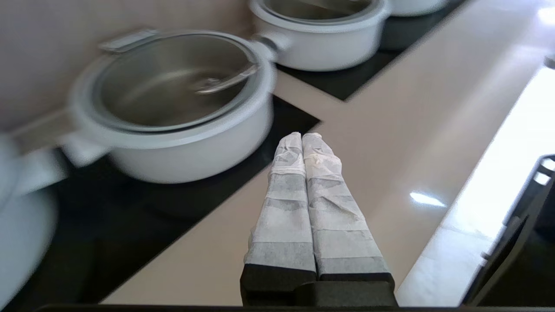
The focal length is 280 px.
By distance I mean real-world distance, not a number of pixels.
Question: distance pixel (479, 206) and pixel (129, 56)
Round it.
Answer: Around 70 centimetres.

Question: What depth does the camera see pixel (145, 248) at? Round it.
Answer: Its depth is about 41 centimetres.

Question: If I drew a straight line from pixel (123, 199) to pixel (66, 185), how long would it be? Round it.
Answer: I'd say 12 centimetres.

Question: closer one? pixel (14, 284) / pixel (479, 206)
Answer: Pixel (14, 284), it seems.

Question: Estimate depth: pixel (66, 185). Round it.
Answer: Close to 48 centimetres.

Question: Quick one: depth of pixel (9, 277)? Round it.
Answer: Around 36 centimetres.

Question: Next, the distance between pixel (9, 277) and pixel (145, 248). Round it.
Answer: approx 16 centimetres

